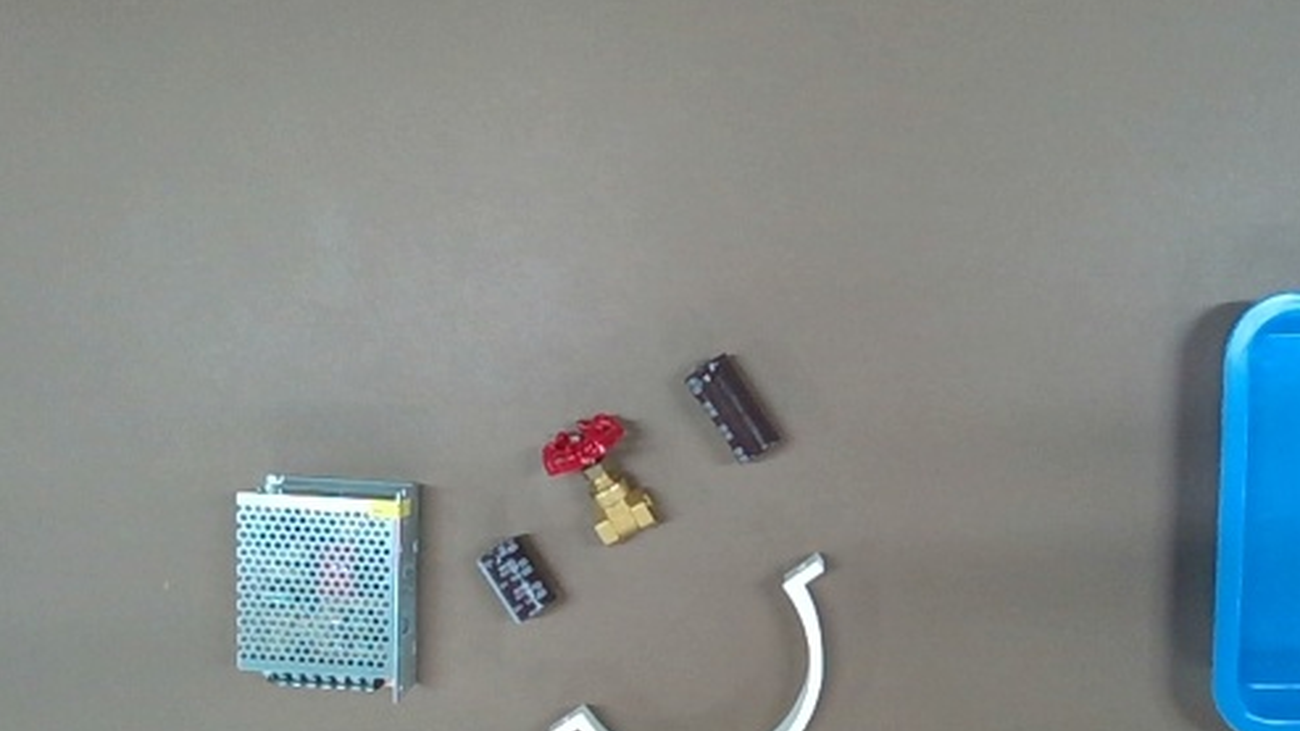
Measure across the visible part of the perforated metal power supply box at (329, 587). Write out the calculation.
Real size ≈ 10.5 cm
Opposite edges: (238, 587), (414, 587)
Size in pixels = 414 - 238 = 176 px
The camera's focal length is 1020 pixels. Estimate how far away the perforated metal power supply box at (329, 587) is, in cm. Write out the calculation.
Depth = focal length * real size / size in pixels = 1020 * 10.5 / 176 = 60.9 cm
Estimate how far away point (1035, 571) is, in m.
0.62
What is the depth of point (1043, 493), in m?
0.62
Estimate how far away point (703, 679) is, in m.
0.64
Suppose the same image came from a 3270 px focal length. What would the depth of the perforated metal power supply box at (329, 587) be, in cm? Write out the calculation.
Depth = focal length * real size / size in pixels = 3270 * 10.5 / 176 = 195.1 cm
